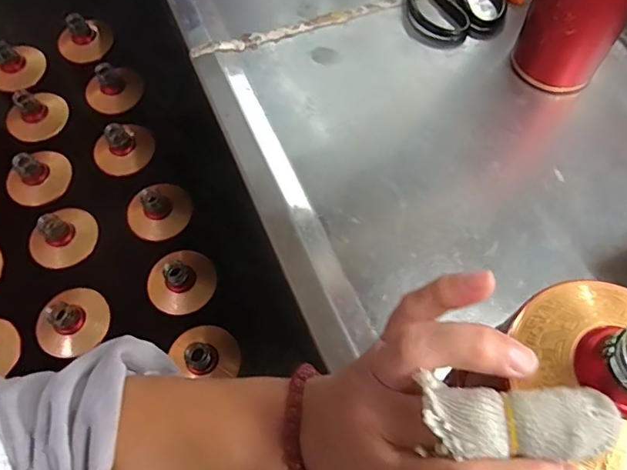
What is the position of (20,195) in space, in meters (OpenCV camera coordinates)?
(-0.364, -0.049, 0.655)

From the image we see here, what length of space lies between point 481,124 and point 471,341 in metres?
0.356

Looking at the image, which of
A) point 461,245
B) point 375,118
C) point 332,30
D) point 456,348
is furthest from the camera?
point 332,30

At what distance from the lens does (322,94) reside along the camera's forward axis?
1.607ft

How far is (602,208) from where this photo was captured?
0.431 metres

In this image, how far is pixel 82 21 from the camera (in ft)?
2.463

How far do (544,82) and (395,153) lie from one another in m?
0.175

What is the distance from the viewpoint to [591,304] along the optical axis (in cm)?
19.9

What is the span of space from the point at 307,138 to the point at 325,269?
130mm

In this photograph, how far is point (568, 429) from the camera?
16.3 centimetres

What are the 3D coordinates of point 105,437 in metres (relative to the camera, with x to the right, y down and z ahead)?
(-0.104, 0.102, 0.257)

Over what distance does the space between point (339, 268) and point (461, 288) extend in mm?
212

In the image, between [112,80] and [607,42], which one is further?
[112,80]

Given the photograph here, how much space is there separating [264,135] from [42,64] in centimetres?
48.8

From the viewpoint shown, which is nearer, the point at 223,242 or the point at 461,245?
the point at 461,245

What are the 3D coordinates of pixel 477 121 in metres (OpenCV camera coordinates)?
(0.158, -0.108, 0.485)

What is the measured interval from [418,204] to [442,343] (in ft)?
0.892

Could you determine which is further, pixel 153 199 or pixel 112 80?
pixel 112 80

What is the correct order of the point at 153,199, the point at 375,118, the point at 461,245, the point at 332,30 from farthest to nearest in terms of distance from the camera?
the point at 153,199 > the point at 332,30 > the point at 375,118 > the point at 461,245

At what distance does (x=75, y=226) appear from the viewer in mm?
630

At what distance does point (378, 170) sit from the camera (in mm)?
454

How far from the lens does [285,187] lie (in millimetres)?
426

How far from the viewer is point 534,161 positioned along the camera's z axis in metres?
0.462
